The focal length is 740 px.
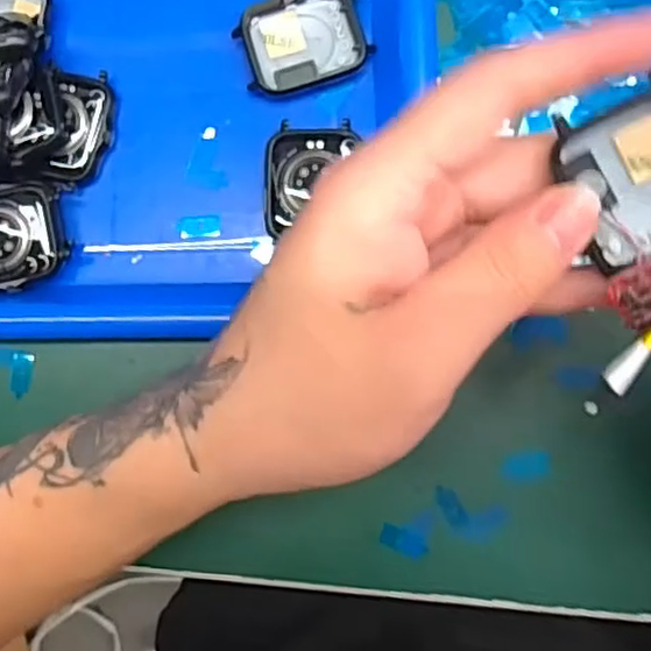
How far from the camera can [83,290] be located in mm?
278

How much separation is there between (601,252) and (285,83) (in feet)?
0.444

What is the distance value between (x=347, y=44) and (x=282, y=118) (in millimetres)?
38

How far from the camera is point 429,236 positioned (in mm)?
188

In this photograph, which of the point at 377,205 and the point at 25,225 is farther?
the point at 25,225

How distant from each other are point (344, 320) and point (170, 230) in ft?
0.426

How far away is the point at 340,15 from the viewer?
273 mm

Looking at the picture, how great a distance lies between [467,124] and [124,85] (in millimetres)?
168

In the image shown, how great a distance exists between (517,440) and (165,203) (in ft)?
0.515

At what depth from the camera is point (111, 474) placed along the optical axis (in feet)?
0.655

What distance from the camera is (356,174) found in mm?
173

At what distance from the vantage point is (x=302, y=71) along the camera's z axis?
0.899ft

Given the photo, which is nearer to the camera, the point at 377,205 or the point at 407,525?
the point at 377,205

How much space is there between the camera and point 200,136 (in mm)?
279

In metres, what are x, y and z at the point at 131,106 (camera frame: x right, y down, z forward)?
(-0.080, -0.090, 0.284)

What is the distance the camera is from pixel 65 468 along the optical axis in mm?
205

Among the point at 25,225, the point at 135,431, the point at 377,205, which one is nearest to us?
the point at 377,205

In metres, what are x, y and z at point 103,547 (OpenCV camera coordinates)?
(-0.066, 0.064, 0.216)

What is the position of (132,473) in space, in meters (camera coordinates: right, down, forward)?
(-0.053, 0.039, 0.199)

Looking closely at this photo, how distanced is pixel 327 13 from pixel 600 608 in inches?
9.23

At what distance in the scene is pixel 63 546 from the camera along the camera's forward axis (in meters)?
0.213

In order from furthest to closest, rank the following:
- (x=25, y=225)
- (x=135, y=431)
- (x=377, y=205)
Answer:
(x=25, y=225), (x=135, y=431), (x=377, y=205)

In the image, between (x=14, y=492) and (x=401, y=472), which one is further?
(x=401, y=472)
